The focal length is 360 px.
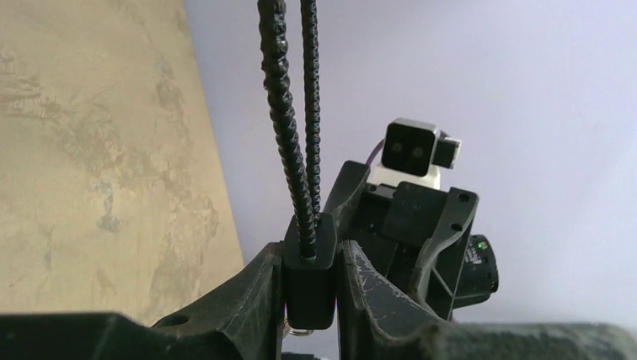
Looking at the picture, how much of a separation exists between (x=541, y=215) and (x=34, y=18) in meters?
0.83

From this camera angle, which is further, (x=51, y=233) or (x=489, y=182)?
(x=489, y=182)

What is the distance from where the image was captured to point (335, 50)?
2.352 feet

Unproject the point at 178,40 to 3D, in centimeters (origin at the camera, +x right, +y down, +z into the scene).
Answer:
(-24.8, -24.7, 65.3)

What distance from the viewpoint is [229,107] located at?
753 millimetres

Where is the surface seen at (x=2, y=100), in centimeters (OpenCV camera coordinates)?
(-25.5, -6.4, 30.3)

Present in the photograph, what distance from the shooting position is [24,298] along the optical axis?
0.29m

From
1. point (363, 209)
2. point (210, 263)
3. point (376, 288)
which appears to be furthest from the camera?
point (210, 263)

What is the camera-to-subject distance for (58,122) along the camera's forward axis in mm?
354

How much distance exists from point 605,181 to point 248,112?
0.73m

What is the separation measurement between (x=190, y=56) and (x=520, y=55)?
0.62 m

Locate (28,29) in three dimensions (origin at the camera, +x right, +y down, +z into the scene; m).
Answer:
(-0.265, -0.137, 0.342)

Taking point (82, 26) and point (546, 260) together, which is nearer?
point (82, 26)

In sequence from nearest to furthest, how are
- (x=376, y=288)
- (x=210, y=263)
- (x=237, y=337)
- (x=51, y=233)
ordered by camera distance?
(x=237, y=337), (x=376, y=288), (x=51, y=233), (x=210, y=263)

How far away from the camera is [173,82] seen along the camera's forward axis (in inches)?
23.71

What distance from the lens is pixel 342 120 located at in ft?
2.40

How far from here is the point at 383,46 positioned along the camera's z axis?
704 mm

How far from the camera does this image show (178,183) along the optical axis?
1.815ft

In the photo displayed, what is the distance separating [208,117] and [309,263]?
0.66m

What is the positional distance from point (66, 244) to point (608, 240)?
89.6 centimetres

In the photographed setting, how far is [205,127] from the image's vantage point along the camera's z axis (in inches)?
27.38

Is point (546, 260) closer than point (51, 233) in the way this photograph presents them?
No

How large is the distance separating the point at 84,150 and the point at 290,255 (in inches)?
13.64
